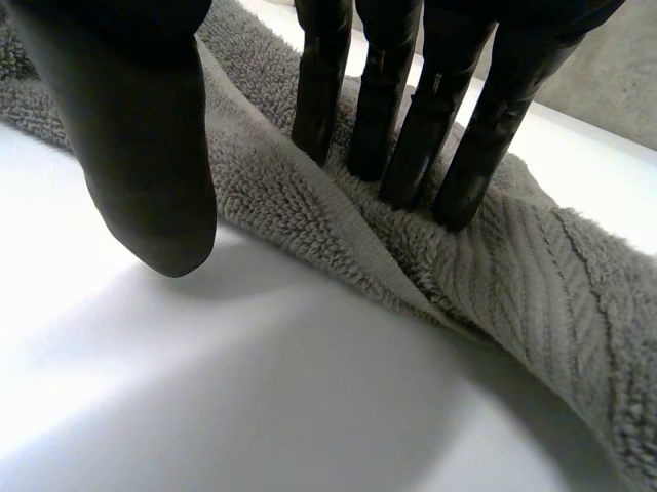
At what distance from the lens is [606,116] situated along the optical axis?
0.578 meters

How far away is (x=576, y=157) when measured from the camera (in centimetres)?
42.1

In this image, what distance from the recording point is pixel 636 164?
1.509 feet

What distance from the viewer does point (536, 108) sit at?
1.950ft

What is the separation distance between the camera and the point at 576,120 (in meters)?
0.593

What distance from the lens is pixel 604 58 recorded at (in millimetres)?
563

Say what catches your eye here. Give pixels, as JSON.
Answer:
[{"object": "towel", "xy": [534, 278]}]

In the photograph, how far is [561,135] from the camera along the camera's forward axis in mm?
487
